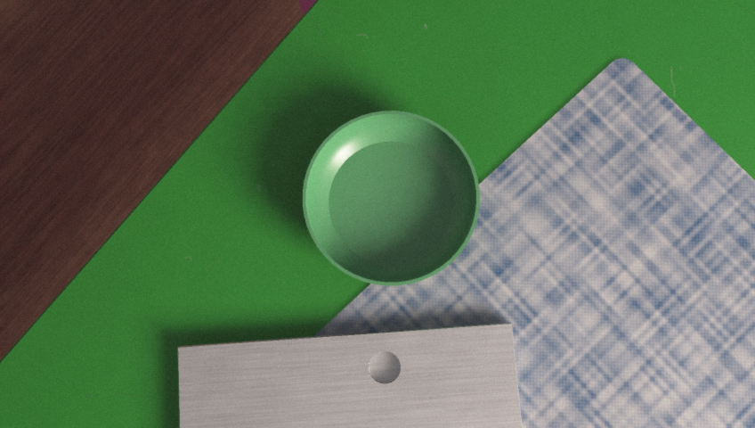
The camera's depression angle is 82 deg.
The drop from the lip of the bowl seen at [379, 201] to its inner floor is 19 mm.
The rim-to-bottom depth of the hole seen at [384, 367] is 5 mm.
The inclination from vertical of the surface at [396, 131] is 48 deg.
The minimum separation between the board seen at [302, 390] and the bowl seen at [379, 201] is 27 mm.
